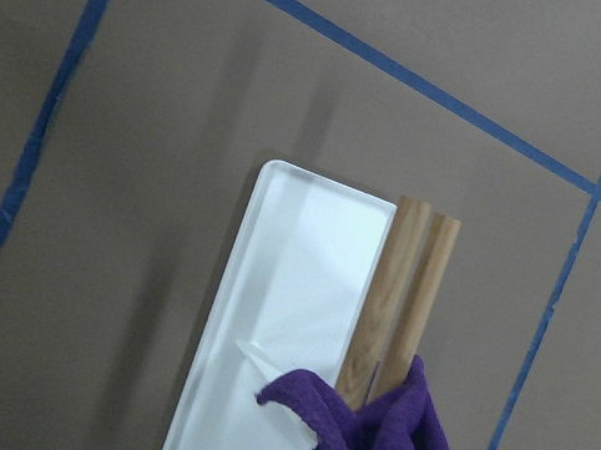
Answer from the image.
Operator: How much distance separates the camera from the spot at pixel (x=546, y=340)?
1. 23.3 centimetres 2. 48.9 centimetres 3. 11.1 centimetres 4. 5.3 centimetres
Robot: 2
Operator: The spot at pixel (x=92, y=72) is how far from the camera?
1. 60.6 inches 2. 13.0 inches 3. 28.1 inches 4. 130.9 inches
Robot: 2
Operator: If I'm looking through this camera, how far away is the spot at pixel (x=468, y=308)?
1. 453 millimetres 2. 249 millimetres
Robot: 1
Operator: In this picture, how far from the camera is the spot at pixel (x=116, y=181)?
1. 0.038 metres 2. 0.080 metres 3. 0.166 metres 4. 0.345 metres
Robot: 4
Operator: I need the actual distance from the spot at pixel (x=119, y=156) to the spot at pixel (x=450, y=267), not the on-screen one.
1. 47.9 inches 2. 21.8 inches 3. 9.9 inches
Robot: 3
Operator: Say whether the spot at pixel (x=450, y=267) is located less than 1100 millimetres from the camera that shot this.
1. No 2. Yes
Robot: 2
